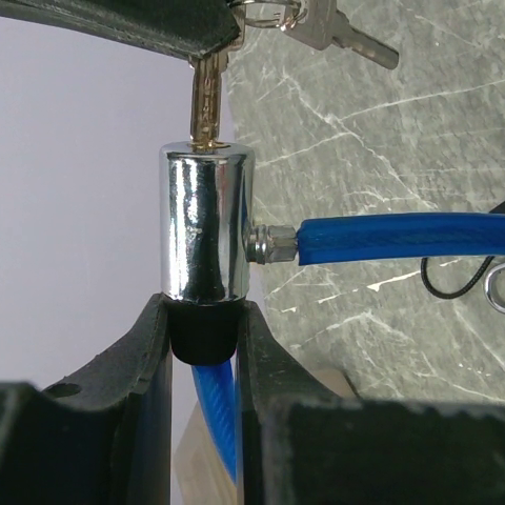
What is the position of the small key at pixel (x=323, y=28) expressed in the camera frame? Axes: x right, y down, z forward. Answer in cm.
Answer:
(2.6, -6.4, 12.8)
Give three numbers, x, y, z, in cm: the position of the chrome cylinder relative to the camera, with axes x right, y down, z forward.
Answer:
(-0.6, -1.9, 11.0)
